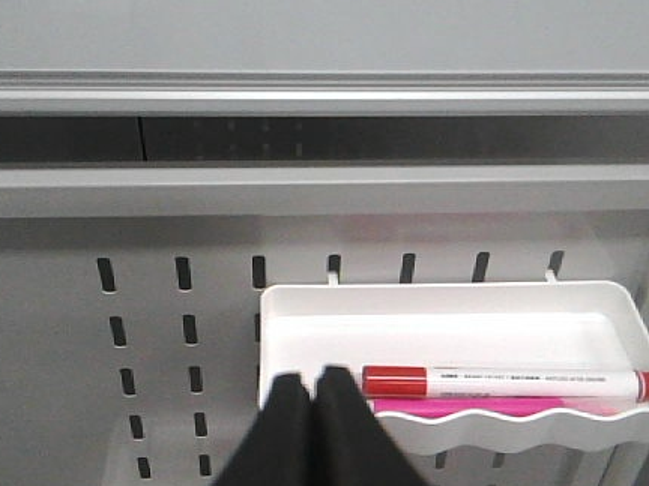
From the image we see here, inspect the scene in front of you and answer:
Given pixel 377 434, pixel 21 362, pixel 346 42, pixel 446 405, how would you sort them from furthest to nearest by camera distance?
pixel 21 362 → pixel 446 405 → pixel 346 42 → pixel 377 434

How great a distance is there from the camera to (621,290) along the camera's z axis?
15.58 inches

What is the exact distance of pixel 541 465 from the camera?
514 millimetres

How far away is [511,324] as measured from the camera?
1.293 feet

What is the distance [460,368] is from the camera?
1.203 ft

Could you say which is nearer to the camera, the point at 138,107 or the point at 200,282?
the point at 138,107

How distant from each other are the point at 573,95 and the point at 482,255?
0.103 meters

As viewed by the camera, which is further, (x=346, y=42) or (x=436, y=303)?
(x=436, y=303)

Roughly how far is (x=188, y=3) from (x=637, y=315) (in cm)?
27.0

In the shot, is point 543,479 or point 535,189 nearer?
point 535,189

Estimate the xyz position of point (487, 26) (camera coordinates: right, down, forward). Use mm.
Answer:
(68, -90, 305)

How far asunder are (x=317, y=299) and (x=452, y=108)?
0.125 m

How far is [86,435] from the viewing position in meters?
0.461

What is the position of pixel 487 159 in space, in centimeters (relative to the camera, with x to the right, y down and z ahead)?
(8.0, -4.1, 36.0)

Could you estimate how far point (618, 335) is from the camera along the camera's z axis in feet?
1.273

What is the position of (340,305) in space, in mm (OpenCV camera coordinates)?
(8, 33, 390)

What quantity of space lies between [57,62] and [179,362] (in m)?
0.191

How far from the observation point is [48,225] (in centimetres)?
35.6

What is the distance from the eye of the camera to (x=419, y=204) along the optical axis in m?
0.356

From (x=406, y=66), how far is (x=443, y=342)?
0.147 metres

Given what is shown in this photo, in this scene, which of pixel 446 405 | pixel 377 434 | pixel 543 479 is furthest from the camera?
pixel 543 479

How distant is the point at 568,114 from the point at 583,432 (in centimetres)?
14.7

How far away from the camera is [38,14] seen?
0.943 ft
